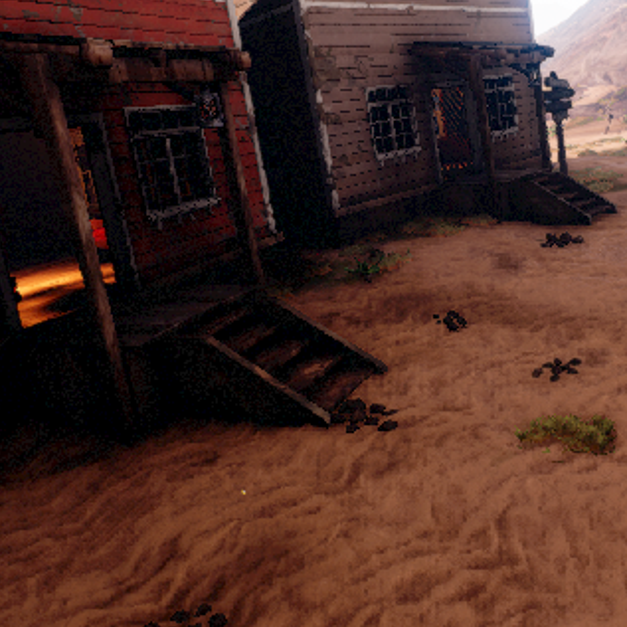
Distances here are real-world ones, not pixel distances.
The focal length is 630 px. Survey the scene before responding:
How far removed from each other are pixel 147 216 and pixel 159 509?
477 cm

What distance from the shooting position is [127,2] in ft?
28.1

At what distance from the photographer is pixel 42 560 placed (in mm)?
5014

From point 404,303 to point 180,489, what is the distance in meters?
4.11

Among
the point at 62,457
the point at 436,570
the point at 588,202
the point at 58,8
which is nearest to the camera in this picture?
the point at 436,570

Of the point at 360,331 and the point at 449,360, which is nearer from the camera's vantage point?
the point at 449,360

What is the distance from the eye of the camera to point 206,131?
9.88m

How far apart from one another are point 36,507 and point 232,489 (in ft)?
5.49

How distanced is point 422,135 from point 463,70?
7.55 feet

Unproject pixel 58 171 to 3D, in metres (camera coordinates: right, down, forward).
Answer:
(-2.17, -1.29, 5.83)

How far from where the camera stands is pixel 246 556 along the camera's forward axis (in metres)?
4.48

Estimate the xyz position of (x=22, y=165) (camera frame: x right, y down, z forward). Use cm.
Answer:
(-591, -321, 1403)

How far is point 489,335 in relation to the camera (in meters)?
7.30

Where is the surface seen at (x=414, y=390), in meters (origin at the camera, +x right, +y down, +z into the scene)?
(1.02, 0.71, 6.21)

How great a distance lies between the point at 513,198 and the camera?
13.1 m

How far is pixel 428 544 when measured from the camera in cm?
412

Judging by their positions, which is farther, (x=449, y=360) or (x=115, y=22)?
(x=115, y=22)

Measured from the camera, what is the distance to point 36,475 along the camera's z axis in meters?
6.35

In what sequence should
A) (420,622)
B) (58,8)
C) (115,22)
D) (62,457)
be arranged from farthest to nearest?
(115,22), (58,8), (62,457), (420,622)

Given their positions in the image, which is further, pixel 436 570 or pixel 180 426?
pixel 180 426

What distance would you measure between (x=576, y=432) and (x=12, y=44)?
583cm

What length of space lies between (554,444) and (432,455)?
0.95 metres

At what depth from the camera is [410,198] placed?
1397cm
